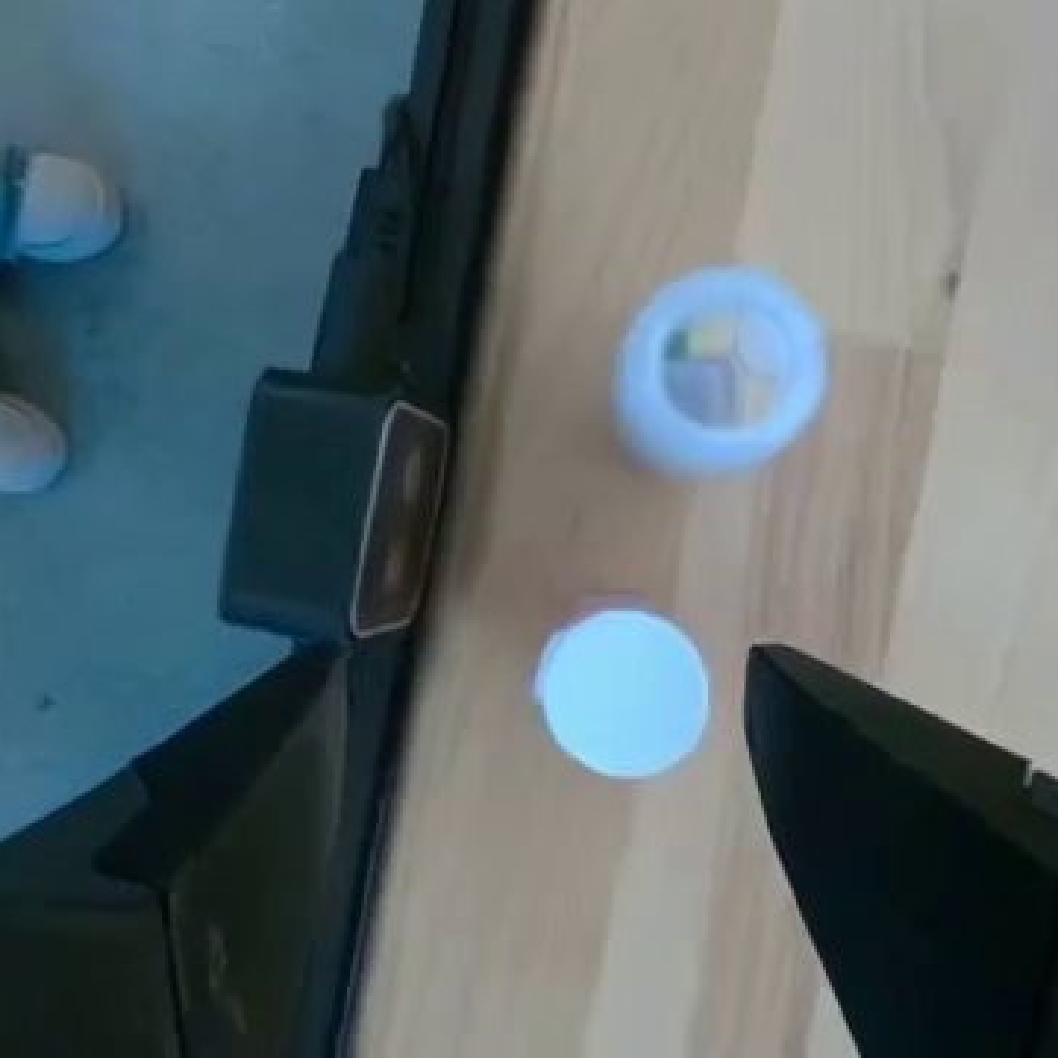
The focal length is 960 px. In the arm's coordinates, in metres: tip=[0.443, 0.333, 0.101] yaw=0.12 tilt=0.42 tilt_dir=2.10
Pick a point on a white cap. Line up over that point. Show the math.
White cap: pixel (621, 686)
Spot straight below the gripper: (575, 650)
Error right in the picture ≈ 0.007 m
Error up in the picture ≈ -0.006 m
Picture right, in the arm's axes = (cos(yaw), sin(yaw)) = (cos(0.12), sin(0.12)) = (0.993, 0.120)
Picture up, in the arm's axes = (-sin(yaw), cos(yaw)) = (-0.120, 0.993)
Move = error right × picture right + error up × picture up = 0.007 × (0.993, 0.120) + (-0.006) × (-0.120, 0.993) = (0.008, -0.005) m
Goal = tip + move = (0.443, 0.333) + (0.008, -0.005) = (0.451, 0.328) m
Distance to move = √(0.008² + (-0.005)²) = 0.009 m
Already lined up (within 0.02 m)? 0.009 < 0.02, so yes
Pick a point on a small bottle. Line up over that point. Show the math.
Small bottle: pixel (724, 342)
Spot straight below the gripper: (575, 650)
Error right in the picture ≈ 0.023 m
Error up in the picture ≈ 0.047 m
Picture right, in the arm's axes = (cos(yaw), sin(yaw)) = (cos(0.12), sin(0.12)) = (0.993, 0.120)
Picture up, in the arm's axes = (-sin(yaw), cos(yaw)) = (-0.120, 0.993)
Move = error right × picture right + error up × picture up = 0.023 × (0.993, 0.120) + 0.047 × (-0.120, 0.993) = (0.017, 0.049) m
Goal = tip + move = (0.443, 0.333) + (0.017, 0.049) = (0.460, 0.382) m
Distance to move = √(0.017² + 0.049²) = 0.052 m
Already lined up (within 0.02 m)? 0.052 ≥ 0.02, so no
